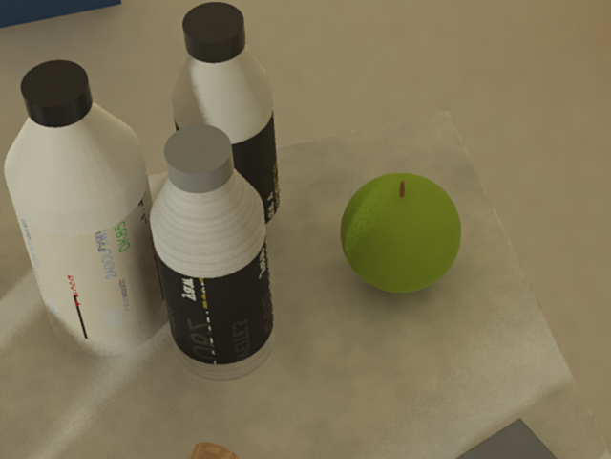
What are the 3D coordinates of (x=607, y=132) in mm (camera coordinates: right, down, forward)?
(431, -138, 1869)

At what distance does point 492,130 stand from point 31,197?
1.344 metres

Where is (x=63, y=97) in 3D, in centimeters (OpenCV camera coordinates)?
(-10.6, -5.8, 57.5)

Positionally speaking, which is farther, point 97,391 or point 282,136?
point 282,136

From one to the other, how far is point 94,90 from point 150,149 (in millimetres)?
156

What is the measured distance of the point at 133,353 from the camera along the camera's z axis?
2.258 ft

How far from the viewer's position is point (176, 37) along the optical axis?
6.652 ft

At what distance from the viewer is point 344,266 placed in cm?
72.0

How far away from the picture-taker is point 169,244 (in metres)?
0.600

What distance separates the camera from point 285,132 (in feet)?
6.202

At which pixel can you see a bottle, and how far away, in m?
(85,214), 0.602 m

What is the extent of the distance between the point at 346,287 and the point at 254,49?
4.375ft

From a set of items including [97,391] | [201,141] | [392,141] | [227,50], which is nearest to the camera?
[201,141]

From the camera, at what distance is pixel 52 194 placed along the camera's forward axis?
1.957ft

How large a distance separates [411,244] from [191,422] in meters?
0.143

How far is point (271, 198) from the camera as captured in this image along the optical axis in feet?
2.340

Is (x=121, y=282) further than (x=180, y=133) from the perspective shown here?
Yes

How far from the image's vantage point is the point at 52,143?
1.930 ft
